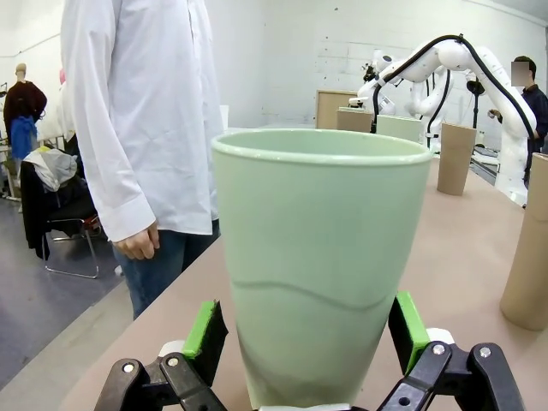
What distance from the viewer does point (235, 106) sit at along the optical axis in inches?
110.40

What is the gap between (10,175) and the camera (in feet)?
9.583

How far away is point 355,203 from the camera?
7.1cm

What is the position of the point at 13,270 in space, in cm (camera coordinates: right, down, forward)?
(-196.5, 43.6, 171.0)

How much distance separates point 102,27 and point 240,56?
2.597 meters

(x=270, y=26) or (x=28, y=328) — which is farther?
(x=270, y=26)

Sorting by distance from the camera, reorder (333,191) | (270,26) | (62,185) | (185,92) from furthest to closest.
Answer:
(270,26) → (62,185) → (185,92) → (333,191)

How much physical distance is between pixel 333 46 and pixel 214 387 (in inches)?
151.15

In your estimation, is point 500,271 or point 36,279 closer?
point 500,271

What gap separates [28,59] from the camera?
3.722 m

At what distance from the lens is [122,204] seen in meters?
0.506

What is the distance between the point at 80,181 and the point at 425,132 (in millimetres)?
2580

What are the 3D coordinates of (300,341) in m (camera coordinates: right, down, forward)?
(0.008, 0.040, 0.092)

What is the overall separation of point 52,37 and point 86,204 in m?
4.004

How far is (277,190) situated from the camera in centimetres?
7.2

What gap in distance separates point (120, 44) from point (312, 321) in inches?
23.88

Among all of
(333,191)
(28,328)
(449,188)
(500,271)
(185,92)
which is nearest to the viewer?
(333,191)

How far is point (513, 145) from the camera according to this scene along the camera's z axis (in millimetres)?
836

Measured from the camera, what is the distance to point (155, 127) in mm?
545

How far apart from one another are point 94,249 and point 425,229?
7.711 feet

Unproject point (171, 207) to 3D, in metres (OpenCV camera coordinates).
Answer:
(-0.206, -0.009, 0.597)

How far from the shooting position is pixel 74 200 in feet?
6.366

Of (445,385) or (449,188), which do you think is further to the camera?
(449,188)
